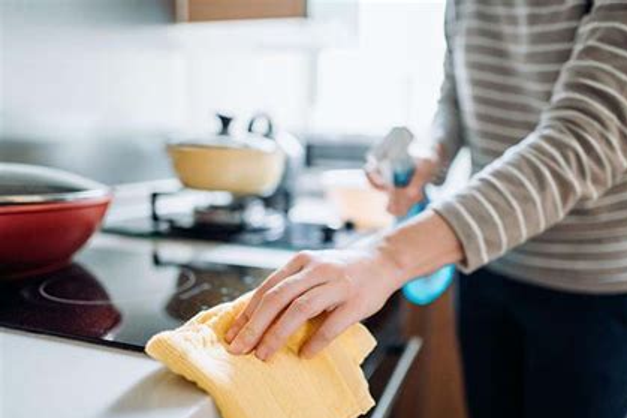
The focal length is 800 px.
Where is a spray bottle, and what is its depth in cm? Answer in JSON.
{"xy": [401, 177], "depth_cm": 118.7}
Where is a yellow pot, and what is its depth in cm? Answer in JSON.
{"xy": [229, 168], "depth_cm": 129.7}
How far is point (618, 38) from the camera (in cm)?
93.3
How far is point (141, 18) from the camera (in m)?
1.477
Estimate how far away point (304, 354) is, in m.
0.822
